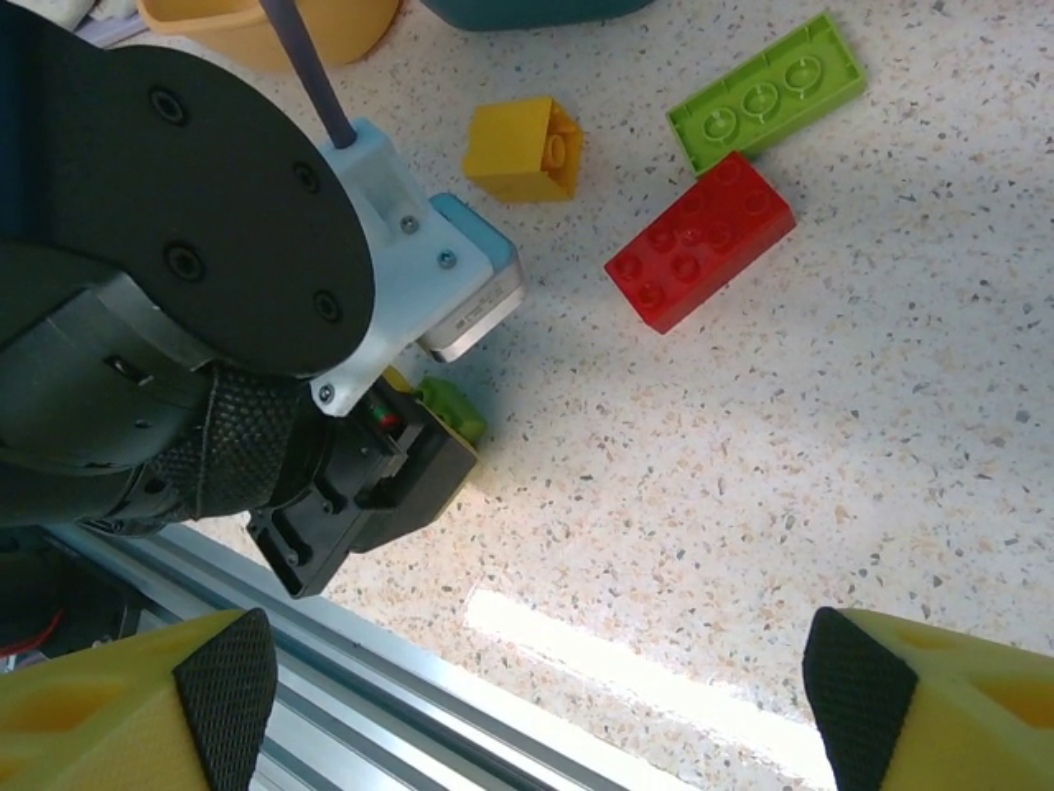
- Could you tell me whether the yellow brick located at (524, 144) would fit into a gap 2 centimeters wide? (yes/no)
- no
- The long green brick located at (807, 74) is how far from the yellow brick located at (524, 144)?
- 10.8 centimeters
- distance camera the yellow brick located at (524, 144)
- 26.2 centimeters
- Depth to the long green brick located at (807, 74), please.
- 23.2 centimeters
